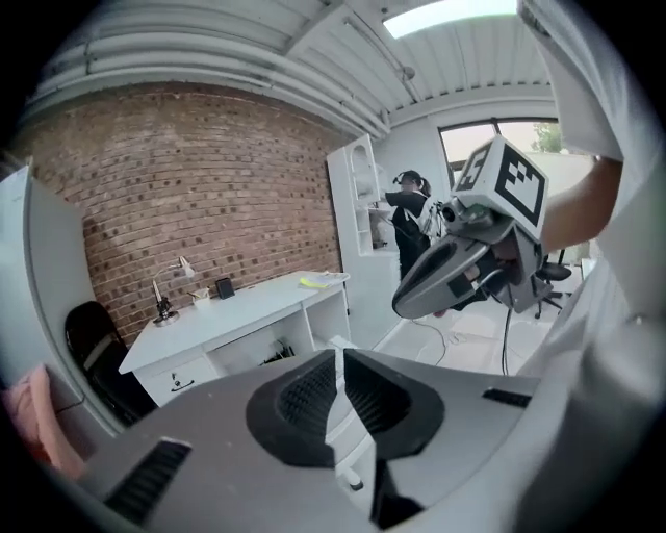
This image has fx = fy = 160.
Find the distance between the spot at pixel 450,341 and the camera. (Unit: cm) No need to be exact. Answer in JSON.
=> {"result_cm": 112}
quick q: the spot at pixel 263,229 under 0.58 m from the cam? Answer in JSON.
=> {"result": false}
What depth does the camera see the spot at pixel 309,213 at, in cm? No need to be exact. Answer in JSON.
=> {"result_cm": 148}
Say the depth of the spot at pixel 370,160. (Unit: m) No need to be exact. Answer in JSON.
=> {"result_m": 1.22}
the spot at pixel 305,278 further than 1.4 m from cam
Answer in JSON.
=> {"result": false}
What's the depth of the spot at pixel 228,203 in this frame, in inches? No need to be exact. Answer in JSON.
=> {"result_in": 37}
